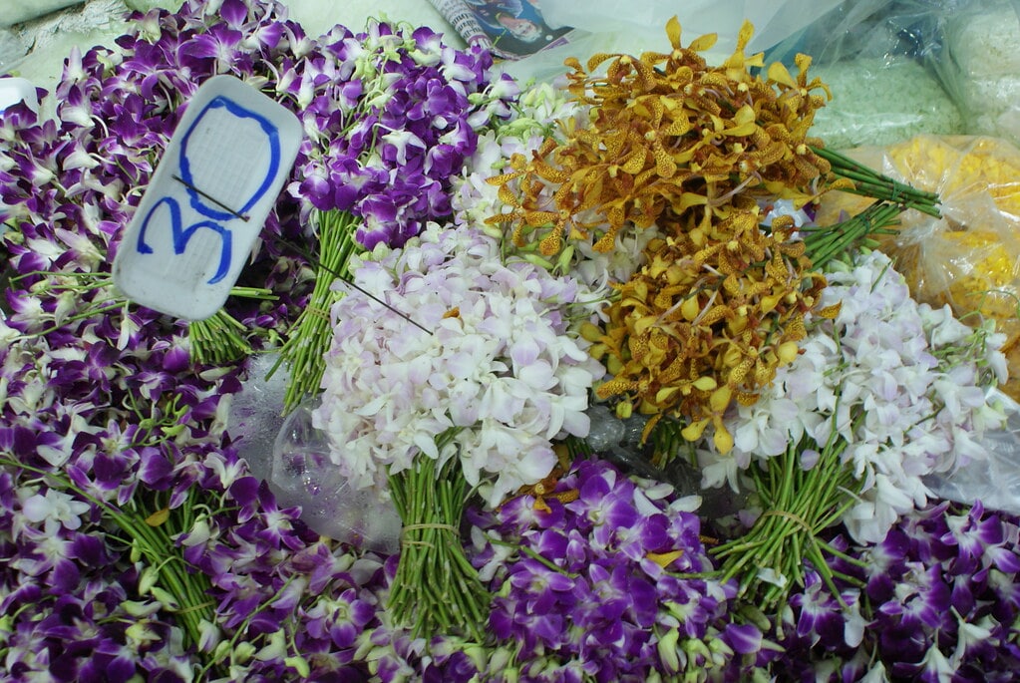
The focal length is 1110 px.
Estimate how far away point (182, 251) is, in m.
0.873
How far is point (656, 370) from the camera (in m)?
0.879
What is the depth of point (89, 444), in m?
1.024
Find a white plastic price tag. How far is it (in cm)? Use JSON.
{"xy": [207, 199], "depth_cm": 87.9}
